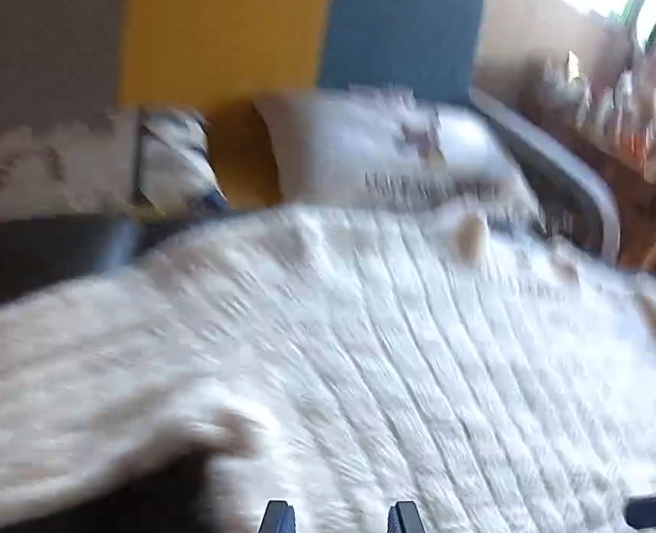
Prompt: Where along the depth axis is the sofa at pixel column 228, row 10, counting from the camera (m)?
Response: 0.792 m

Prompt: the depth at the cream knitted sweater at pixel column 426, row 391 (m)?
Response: 0.193 m

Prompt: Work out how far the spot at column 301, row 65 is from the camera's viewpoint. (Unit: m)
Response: 0.889 m

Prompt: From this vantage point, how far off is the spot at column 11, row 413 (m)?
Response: 0.139 m

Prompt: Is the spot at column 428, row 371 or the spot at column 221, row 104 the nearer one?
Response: The spot at column 428, row 371

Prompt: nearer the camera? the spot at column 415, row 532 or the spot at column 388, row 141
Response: The spot at column 415, row 532

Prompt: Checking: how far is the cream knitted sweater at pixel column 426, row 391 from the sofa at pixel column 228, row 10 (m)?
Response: 0.848 m

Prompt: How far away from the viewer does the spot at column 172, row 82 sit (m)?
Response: 0.829 m

